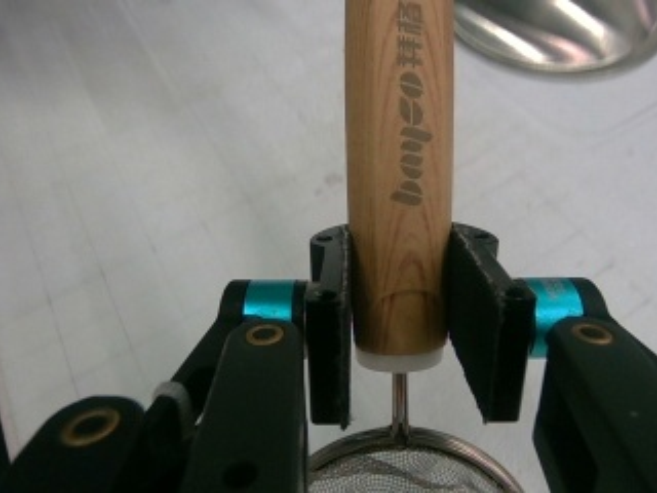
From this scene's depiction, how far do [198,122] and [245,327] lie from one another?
0.202 metres

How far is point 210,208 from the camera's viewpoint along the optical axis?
0.216 m

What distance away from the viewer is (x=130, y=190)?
22.4cm

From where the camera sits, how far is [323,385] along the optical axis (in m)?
0.071

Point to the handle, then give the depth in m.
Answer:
[397,132], 0.079 m

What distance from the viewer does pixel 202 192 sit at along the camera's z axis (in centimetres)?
22.1

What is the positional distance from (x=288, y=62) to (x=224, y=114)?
0.052 meters

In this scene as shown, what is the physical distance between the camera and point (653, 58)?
0.810 ft

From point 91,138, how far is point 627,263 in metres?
0.270

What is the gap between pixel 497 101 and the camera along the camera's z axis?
0.781ft

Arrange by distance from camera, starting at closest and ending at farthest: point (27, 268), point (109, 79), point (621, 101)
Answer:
point (27, 268), point (621, 101), point (109, 79)

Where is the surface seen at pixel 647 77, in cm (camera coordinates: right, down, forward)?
(18.0, -9.6, 24.0)

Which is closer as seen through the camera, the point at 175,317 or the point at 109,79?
the point at 175,317

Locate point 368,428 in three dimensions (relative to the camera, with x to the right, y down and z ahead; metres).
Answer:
(0.015, 0.067, 0.164)

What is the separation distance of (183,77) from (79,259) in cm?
12.1

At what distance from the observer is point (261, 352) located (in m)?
0.062

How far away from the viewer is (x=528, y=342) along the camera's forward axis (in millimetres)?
67

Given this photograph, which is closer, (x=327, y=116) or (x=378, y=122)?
(x=378, y=122)

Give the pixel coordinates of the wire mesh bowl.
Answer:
(411, 467)
